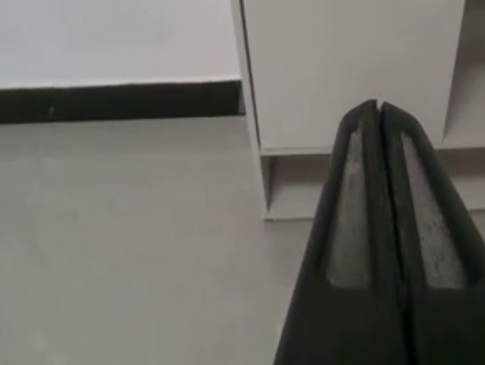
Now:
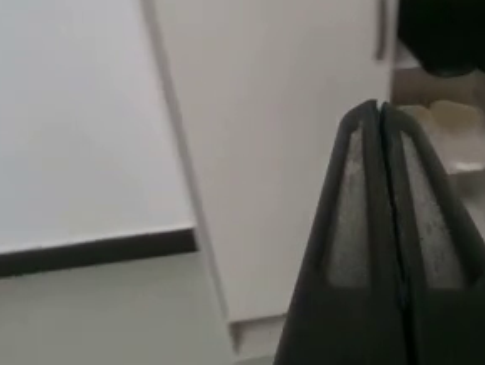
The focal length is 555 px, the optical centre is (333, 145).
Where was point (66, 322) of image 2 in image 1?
[80, 167]
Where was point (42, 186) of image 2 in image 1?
[64, 0]
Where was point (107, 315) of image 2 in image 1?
[126, 165]
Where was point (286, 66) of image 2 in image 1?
out of view
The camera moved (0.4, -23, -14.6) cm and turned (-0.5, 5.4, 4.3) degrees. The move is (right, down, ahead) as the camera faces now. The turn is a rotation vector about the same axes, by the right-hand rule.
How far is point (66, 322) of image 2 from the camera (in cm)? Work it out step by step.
Same point in image 1: (80, 167)
Lens distortion: small
Corrected for the turn = (80, 167) rotated by (0.5, -5.4, -4.3) degrees = (16, 185)
Shift in y = 185 − 322 = -137 px
Pixels from centre = 185 − 145 = 40 px
Depth = (focal length × move down − pixels from centre × move ahead) / shift = (555 × (-23) − 40 × (-14.6)) / (-137) = (-12765 − (-584)) / (-137) = -12181 / (-137) = 88.9 cm
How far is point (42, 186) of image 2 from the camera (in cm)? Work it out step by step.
Same point in image 1: (64, 0)
Lens distortion: small
Corrected for the turn = (64, 0) rotated by (0.5, -5.4, -4.3) degrees = (-16, 11)
Shift in y = 11 − 186 = -175 px
Pixels from centre = 11 − 145 = -134 px
Depth = (focal length × move down − pixels from centre × move ahead) / shift = (555 × (-23) − (-134) × (-14.6)) / (-175) = (-12765 − 1956.4) / (-175) = -14721.4 / (-175) = 84.1 cm
